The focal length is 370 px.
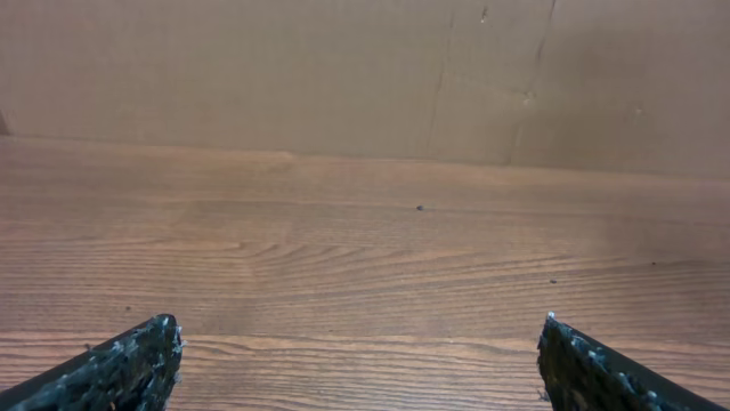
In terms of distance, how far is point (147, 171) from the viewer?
0.516 metres

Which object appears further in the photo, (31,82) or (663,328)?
(31,82)

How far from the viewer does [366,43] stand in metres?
0.544

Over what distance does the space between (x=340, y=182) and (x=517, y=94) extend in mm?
319

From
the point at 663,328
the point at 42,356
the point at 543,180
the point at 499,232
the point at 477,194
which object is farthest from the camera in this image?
the point at 543,180

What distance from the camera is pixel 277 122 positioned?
0.592m

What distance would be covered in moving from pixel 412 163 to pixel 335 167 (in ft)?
0.420

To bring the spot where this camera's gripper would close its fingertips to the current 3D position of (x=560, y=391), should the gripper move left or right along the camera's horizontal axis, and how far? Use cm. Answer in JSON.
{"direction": "right", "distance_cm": 4.6}

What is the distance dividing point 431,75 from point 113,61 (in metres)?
0.472

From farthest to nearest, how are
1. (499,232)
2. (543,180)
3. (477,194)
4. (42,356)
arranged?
1. (543,180)
2. (477,194)
3. (499,232)
4. (42,356)

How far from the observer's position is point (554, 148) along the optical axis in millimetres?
641

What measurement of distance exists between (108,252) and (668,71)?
814 millimetres

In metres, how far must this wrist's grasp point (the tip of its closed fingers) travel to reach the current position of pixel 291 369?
0.203

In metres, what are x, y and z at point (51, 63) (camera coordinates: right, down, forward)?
(-0.457, -0.207, 0.533)

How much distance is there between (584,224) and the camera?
19.35 inches

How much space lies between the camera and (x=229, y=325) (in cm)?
30.0

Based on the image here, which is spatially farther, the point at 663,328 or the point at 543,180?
the point at 543,180

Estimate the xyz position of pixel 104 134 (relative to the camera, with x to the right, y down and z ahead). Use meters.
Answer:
(-0.419, -0.115, 0.587)

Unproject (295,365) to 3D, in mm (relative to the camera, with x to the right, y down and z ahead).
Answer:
(-52, 118, 274)

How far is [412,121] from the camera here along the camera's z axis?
0.604 metres

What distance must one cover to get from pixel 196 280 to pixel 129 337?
11.35 inches

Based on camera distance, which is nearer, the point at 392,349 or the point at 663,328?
the point at 392,349

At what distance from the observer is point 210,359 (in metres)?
0.272

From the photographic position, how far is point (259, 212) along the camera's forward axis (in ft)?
1.467

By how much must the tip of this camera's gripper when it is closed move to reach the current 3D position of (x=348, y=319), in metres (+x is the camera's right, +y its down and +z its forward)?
(-0.014, 0.063, 0.222)

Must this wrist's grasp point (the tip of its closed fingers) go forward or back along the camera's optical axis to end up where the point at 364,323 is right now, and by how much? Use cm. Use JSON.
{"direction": "forward", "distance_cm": 21.9}

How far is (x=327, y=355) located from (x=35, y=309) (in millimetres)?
240
